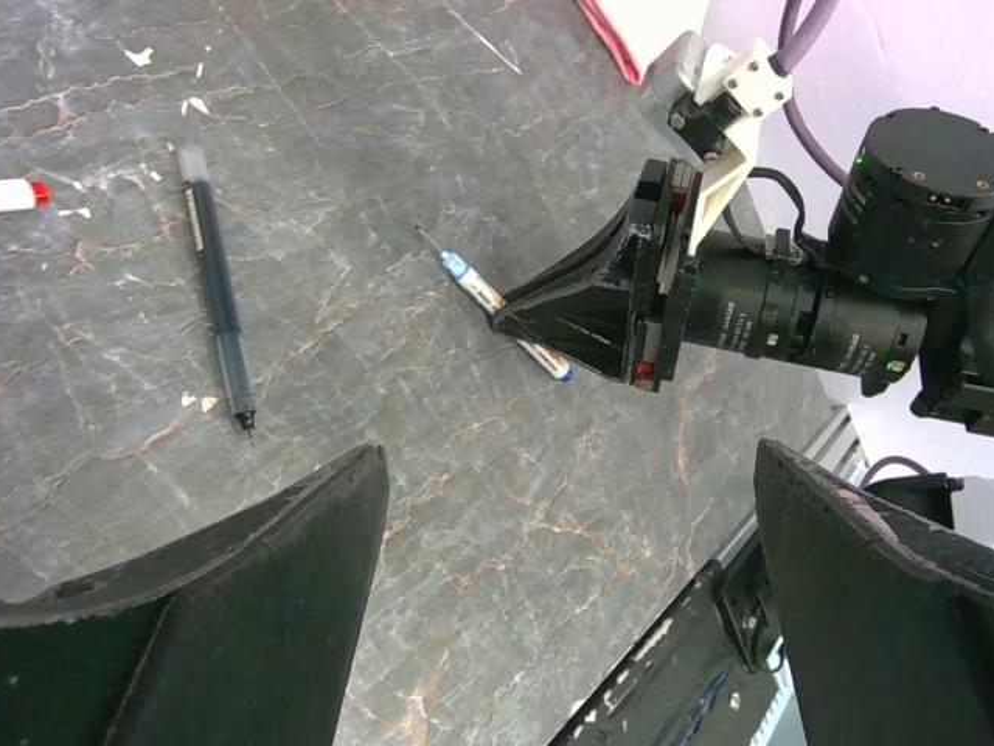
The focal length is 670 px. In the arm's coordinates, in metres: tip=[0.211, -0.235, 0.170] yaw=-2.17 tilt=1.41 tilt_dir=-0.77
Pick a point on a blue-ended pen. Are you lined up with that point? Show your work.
Blue-ended pen: at (454, 264)
Going straight down, the gripper lands at: (251, 556)
Offset right in the image ≈ 0.073 m
Offset up in the image ≈ 0.164 m
Image right, in the arm's axes = (cos(yaw), sin(yaw)) = (cos(-2.17), sin(-2.17)) = (-0.564, -0.826)
Image up, in the arm's axes = (-sin(yaw), cos(yaw)) = (0.826, -0.564)
Move = offset right * image right + offset up * image up = 0.073 * (-0.564, -0.826) + 0.164 * (0.826, -0.564) = (0.094, -0.153) m
New position = tip + move = (0.211, -0.235) + (0.094, -0.153) = (0.305, -0.388) m
Distance to move = sqrt(0.094^2 + (-0.153)^2) = 0.180 m
Lined up (within 0.02 m)? 0.180 >= 0.02, so no
